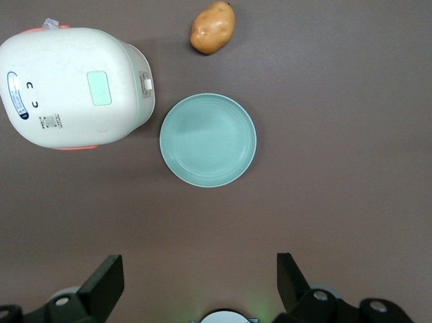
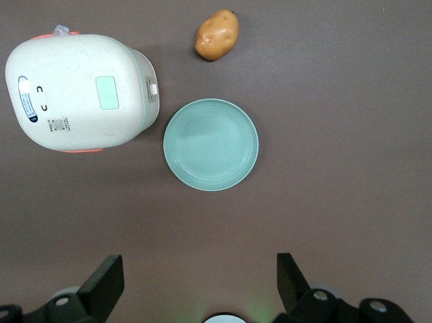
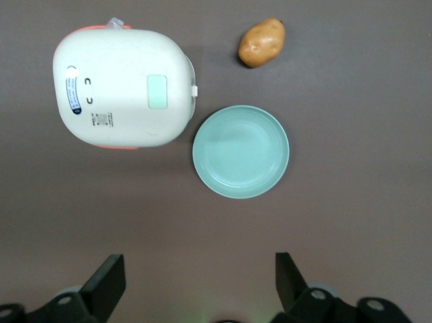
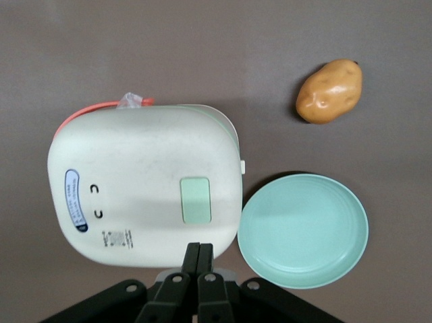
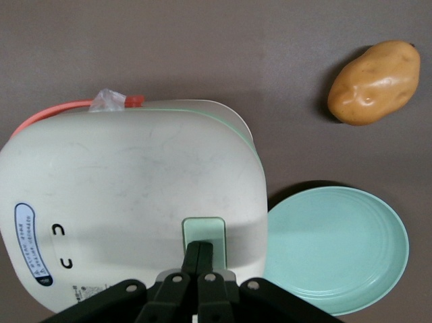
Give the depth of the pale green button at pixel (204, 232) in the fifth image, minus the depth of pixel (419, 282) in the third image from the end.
-479mm
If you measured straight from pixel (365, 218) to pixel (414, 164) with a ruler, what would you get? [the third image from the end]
approx. 157mm
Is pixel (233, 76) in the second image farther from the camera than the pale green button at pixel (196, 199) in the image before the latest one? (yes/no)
yes
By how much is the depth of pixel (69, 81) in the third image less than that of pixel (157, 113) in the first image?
194mm
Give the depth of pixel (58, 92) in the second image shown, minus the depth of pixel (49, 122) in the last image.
195mm
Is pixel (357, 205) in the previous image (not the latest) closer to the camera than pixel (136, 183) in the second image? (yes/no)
yes
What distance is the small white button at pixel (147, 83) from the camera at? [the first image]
approx. 442mm
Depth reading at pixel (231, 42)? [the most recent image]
approx. 292mm
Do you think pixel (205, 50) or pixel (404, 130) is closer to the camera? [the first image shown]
pixel (205, 50)
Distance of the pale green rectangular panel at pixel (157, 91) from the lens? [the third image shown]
approx. 346mm
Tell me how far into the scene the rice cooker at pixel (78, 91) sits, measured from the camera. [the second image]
approx. 355mm
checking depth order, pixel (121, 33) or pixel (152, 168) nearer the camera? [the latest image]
pixel (152, 168)
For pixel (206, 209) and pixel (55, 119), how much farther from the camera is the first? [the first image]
approx. 240mm
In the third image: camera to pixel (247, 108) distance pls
approx. 517mm
